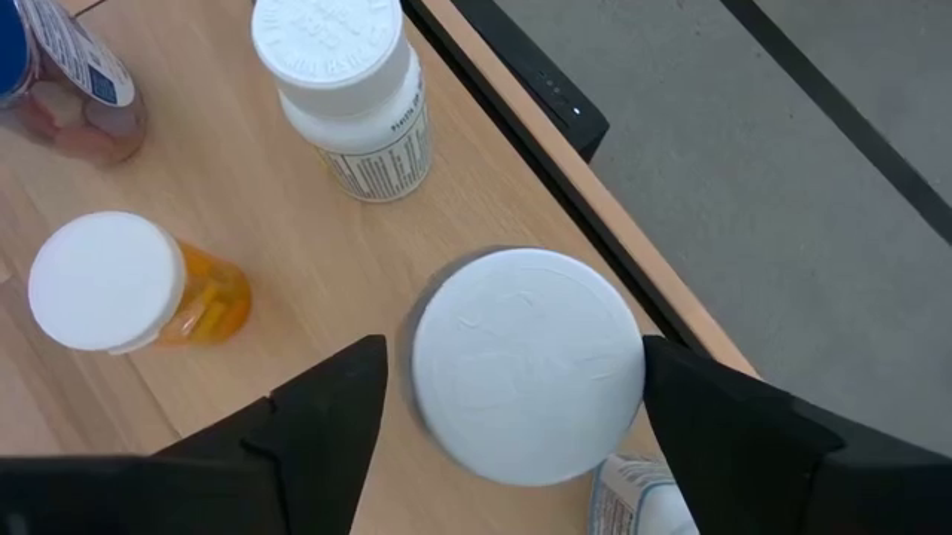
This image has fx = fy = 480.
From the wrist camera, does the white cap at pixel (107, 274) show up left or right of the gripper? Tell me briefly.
Easy: left.
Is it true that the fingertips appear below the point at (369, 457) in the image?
No.
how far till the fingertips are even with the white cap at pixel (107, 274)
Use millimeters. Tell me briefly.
The white cap at pixel (107, 274) is 49 mm ahead.
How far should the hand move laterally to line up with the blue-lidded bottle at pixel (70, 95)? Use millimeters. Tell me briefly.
158 mm to the left.
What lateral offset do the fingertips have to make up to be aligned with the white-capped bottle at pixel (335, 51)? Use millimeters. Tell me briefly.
Approximately 49 mm to the left.
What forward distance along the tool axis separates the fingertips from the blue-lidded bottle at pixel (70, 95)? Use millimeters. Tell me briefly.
The blue-lidded bottle at pixel (70, 95) is 92 mm ahead.
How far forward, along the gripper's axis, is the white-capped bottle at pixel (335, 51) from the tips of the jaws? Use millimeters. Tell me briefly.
54 mm more.
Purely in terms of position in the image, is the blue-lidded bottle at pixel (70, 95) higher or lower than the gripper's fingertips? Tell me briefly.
The blue-lidded bottle at pixel (70, 95) is higher in the image.
